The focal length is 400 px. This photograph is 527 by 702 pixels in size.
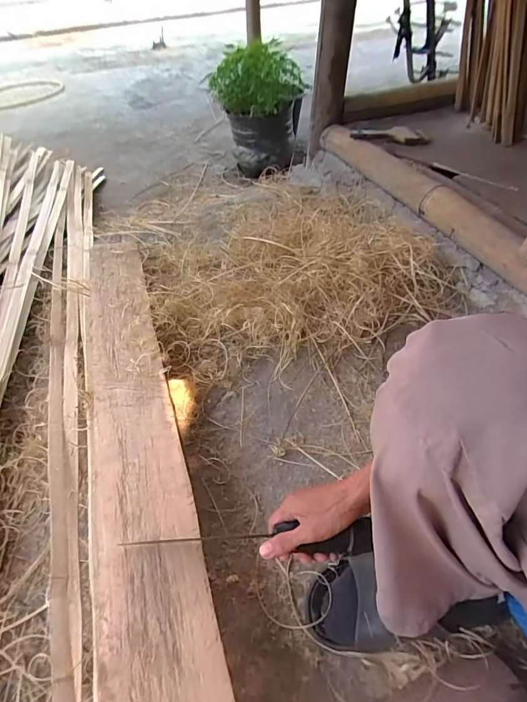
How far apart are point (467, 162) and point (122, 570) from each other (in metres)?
1.16

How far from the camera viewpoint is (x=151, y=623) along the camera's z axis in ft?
1.43

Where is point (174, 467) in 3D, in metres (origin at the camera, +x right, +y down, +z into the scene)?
(-0.128, 0.169, 0.571)

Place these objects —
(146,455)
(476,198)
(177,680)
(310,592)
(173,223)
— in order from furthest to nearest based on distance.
1. (173,223)
2. (476,198)
3. (146,455)
4. (310,592)
5. (177,680)

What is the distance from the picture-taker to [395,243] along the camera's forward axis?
0.85 meters

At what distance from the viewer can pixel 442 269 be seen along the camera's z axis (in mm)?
856

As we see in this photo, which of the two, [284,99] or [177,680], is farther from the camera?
[284,99]

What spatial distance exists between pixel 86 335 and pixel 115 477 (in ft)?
1.16

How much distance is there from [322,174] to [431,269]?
580 millimetres

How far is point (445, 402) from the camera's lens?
0.20 metres

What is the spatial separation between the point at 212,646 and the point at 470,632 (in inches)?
12.94

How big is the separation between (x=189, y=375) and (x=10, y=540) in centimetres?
37.8

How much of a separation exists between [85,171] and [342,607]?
1.55 m

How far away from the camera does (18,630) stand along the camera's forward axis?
1.693ft

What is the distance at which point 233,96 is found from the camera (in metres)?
1.24

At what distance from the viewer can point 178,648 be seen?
1.373ft

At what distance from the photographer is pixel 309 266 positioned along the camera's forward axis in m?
0.86

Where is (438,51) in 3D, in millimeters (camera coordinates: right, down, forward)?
(570, -975, 1288)

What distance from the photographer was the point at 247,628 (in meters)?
0.52

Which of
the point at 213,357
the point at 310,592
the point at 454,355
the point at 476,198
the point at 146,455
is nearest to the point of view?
the point at 454,355

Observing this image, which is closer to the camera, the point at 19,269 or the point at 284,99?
the point at 19,269

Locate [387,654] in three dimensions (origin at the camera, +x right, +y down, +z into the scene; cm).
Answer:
(15.2, 37.2, 48.6)
